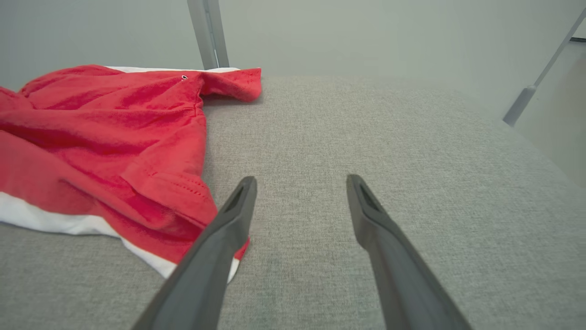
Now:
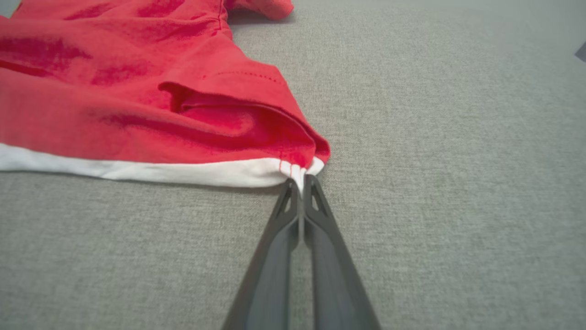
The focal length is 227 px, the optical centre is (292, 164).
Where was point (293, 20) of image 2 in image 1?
[261, 101]
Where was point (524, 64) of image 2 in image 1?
[450, 136]
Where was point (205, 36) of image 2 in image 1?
[180, 123]
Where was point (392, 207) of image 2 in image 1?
[332, 280]
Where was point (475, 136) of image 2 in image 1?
[403, 209]
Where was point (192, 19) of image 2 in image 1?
[170, 108]
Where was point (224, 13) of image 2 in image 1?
[200, 102]
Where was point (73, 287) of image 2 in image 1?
out of view
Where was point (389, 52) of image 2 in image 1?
[338, 131]
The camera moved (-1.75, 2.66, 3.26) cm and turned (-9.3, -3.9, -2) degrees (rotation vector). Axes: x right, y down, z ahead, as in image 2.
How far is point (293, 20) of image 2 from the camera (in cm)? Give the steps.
Match in image 1: (261, 101)
Lens distortion: small
With the camera's turn undone = (261, 101) rotated by (9.3, 3.9, 2) degrees = (278, 59)
Shift in y = 59 - 20 = 39 px
Pixels from centre = 59 - 164 = -105 px
Depth = (focal length * move down - pixels from centre * move ahead) / shift = (227 * 2.66 - (-105) * 3.26) / 39 = (603.82 - (-342.3)) / 39 = 946.12 / 39 = 24.3 cm
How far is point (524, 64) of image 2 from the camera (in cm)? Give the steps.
Match in image 1: (450, 136)
Lens distortion: too large to triangulate
Depth by eye ~ 19.1 cm
